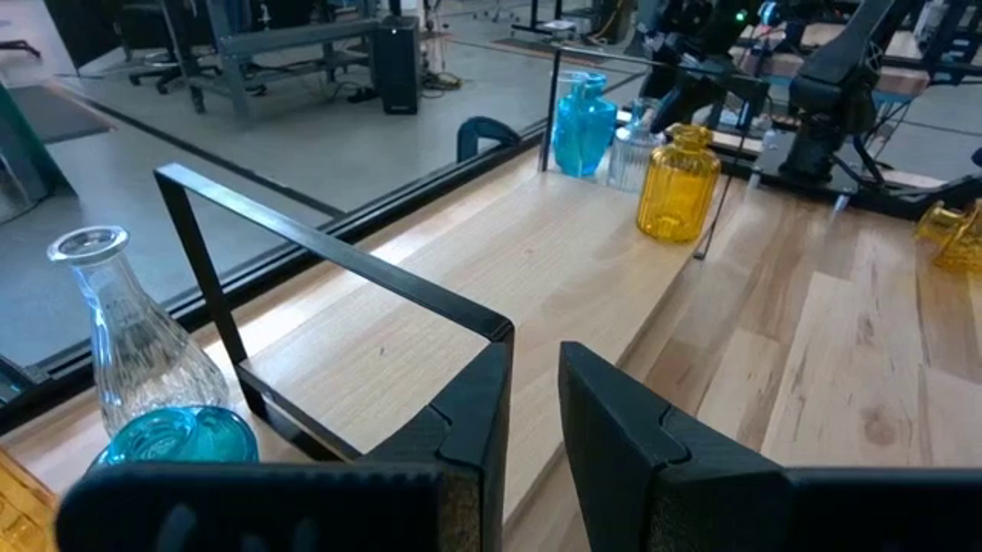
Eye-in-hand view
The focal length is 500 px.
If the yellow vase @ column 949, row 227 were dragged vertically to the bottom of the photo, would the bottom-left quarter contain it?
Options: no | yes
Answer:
no
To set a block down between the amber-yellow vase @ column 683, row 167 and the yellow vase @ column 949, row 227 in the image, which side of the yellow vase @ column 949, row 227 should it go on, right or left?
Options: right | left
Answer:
left
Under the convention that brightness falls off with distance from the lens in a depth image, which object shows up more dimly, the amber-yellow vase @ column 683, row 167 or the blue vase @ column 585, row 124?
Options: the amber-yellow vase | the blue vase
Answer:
the blue vase
